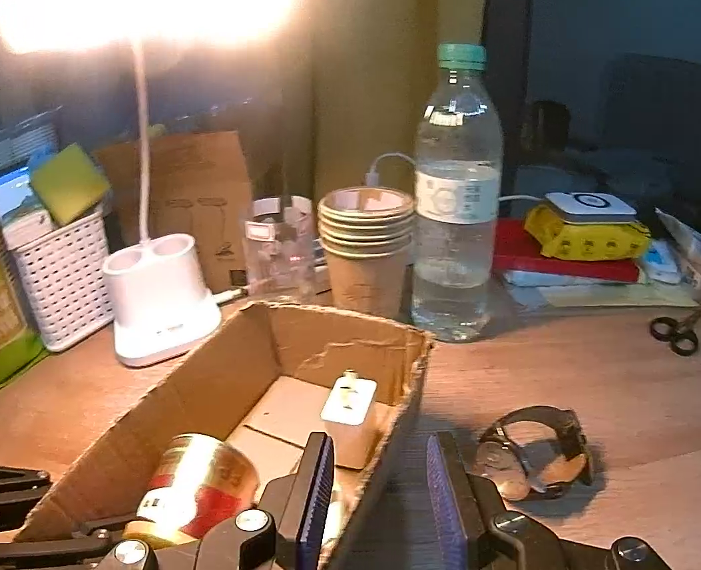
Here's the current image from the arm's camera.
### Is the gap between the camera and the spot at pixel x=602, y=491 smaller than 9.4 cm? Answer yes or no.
No

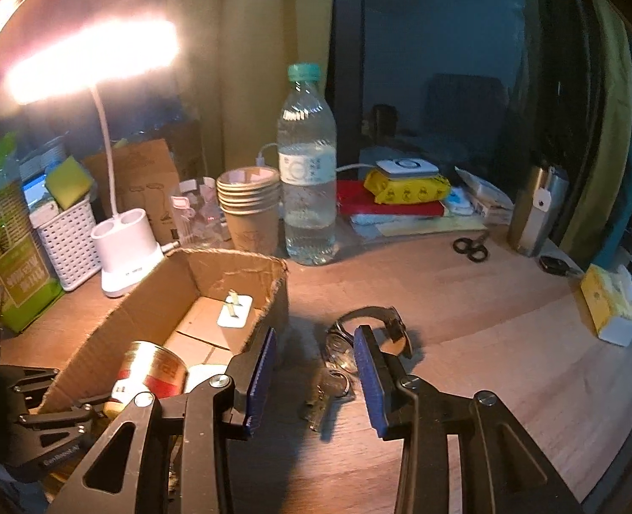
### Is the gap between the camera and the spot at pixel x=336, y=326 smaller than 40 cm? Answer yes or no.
Yes

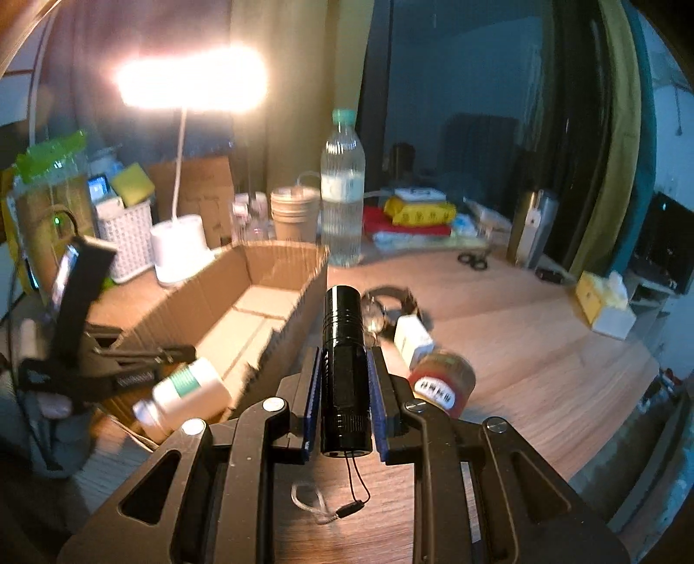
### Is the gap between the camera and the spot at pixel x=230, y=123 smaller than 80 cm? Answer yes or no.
Yes

